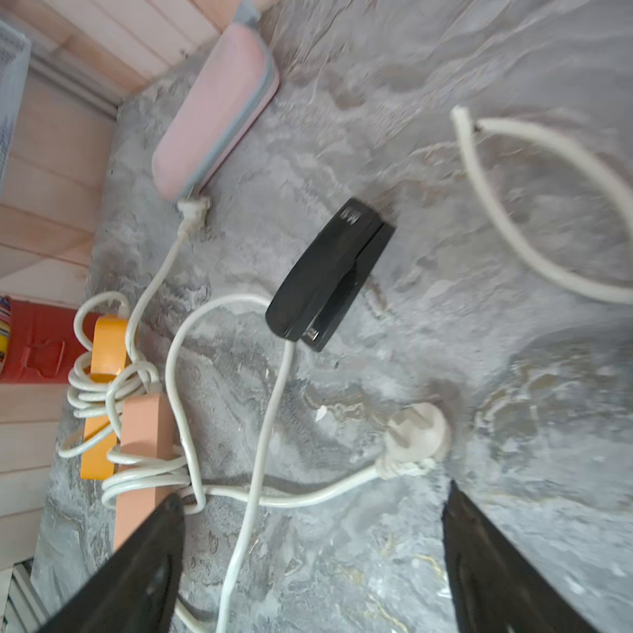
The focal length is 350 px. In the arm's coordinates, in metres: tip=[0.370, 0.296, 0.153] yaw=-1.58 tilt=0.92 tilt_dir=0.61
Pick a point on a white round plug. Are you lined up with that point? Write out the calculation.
White round plug: at (417, 432)
Where the gripper would land if it went straight down: (463, 457)
Gap right in the image: about -0.020 m
Gap up in the image: about 0.013 m
Image right, in the arm's axes = (cos(yaw), sin(yaw)) = (cos(-1.58), sin(-1.58)) = (-0.009, -1.000)
Image up, in the arm's axes = (-sin(yaw), cos(yaw)) = (1.000, -0.009)
Move = gap right * image right + gap up * image up = -0.020 * (-0.009, -1.000) + 0.013 * (1.000, -0.009) = (0.013, 0.020) m
Goal = tip + move = (0.370, 0.296) + (0.013, 0.020) = (0.383, 0.316) m
Length of the move = sqrt(0.013^2 + 0.020^2) = 0.024 m
Lined up (within 0.02 m)? 0.024 >= 0.02, so no
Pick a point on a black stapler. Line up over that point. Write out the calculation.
Black stapler: at (332, 274)
Where the gripper would land if it went straight down: (463, 457)
Gap right in the image: about -0.061 m
Gap up in the image: about 0.102 m
Image right, in the arm's axes = (cos(yaw), sin(yaw)) = (cos(-1.58), sin(-1.58)) = (-0.009, -1.000)
Image up, in the arm's axes = (-sin(yaw), cos(yaw)) = (1.000, -0.009)
Move = gap right * image right + gap up * image up = -0.061 * (-0.009, -1.000) + 0.102 * (1.000, -0.009) = (0.103, 0.060) m
Goal = tip + move = (0.370, 0.296) + (0.103, 0.060) = (0.473, 0.356) m
Length of the move = sqrt(0.103^2 + 0.060^2) = 0.119 m
Lined up already (within 0.02 m)? 0.119 >= 0.02, so no
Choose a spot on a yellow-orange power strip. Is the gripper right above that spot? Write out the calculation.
Yellow-orange power strip: at (109, 335)
Where the gripper would land if it went straight down: (463, 457)
Gap right in the image: about -0.309 m
Gap up in the image: about 0.087 m
Image right, in the arm's axes = (cos(yaw), sin(yaw)) = (cos(-1.58), sin(-1.58)) = (-0.009, -1.000)
Image up, in the arm's axes = (-sin(yaw), cos(yaw)) = (1.000, -0.009)
Move = gap right * image right + gap up * image up = -0.309 * (-0.009, -1.000) + 0.087 * (1.000, -0.009) = (0.090, 0.308) m
Goal = tip + move = (0.370, 0.296) + (0.090, 0.308) = (0.460, 0.604) m
Length of the move = sqrt(0.090^2 + 0.308^2) = 0.321 m
Lined up (within 0.02 m)? 0.321 >= 0.02, so no
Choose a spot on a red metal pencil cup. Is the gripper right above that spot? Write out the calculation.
Red metal pencil cup: at (38, 344)
Where the gripper would land if it went straight down: (463, 457)
Gap right in the image: about -0.418 m
Gap up in the image: about 0.084 m
Image right, in the arm's axes = (cos(yaw), sin(yaw)) = (cos(-1.58), sin(-1.58)) = (-0.009, -1.000)
Image up, in the arm's axes = (-sin(yaw), cos(yaw)) = (1.000, -0.009)
Move = gap right * image right + gap up * image up = -0.418 * (-0.009, -1.000) + 0.084 * (1.000, -0.009) = (0.088, 0.417) m
Goal = tip + move = (0.370, 0.296) + (0.088, 0.417) = (0.458, 0.713) m
Length of the move = sqrt(0.088^2 + 0.417^2) = 0.426 m
Lined up (within 0.02 m)? 0.426 >= 0.02, so no
